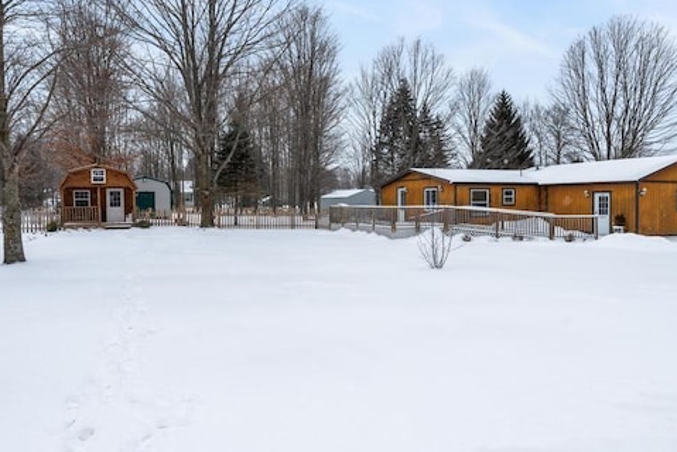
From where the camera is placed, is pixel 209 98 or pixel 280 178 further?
pixel 280 178

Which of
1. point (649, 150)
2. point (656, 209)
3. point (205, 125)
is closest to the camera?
point (656, 209)

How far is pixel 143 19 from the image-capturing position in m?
24.9

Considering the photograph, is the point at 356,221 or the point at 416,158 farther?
the point at 416,158

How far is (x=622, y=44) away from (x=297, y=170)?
23407 millimetres

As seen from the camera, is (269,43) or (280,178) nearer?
(269,43)

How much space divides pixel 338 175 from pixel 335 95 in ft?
131

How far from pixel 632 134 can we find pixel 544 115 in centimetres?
1306

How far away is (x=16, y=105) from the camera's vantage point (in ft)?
41.6

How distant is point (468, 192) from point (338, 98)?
51.9 feet

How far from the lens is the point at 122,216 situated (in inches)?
1080

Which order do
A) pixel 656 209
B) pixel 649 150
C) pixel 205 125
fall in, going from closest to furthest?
pixel 656 209
pixel 205 125
pixel 649 150

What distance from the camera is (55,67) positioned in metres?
12.0

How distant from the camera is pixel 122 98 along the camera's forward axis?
81.4 ft

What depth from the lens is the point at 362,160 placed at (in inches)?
1808

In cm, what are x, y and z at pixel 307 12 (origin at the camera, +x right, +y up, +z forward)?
(-198, 1375, 3493)

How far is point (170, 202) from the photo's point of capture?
4037 cm

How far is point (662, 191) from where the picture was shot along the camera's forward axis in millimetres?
20988

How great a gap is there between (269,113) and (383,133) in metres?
14.5

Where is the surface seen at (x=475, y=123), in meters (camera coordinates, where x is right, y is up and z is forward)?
(11.03, 8.24, 43.24)

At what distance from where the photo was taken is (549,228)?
62.3ft

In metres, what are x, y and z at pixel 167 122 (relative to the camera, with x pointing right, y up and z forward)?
(-8.76, 5.35, 28.49)

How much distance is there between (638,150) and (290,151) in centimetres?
2499
